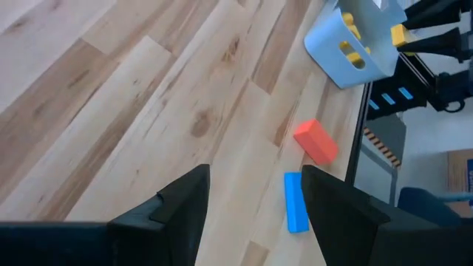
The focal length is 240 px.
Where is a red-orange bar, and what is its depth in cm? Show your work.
Position in the image: (312, 137)
Edges: (302, 124), (332, 162)
Size in the image = √((332 - 302)² + (162 - 124)²) = 48 px
True size ≈ 6.8 cm
Distance from the camera = focal length × true size / size in the image = 240 × 6.8 / 48 = 34.0 cm
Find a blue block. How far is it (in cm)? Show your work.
Position in the image: (298, 218)
Edges: (293, 172), (299, 232)
Size in the image = √((299 - 293)² + (232 - 172)²) = 60 px
True size ≈ 7.6 cm
Distance from the camera = focal length × true size / size in the image = 240 × 7.6 / 60 = 30.4 cm
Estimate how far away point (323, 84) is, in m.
0.416
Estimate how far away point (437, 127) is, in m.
2.452
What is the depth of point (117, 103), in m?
0.246
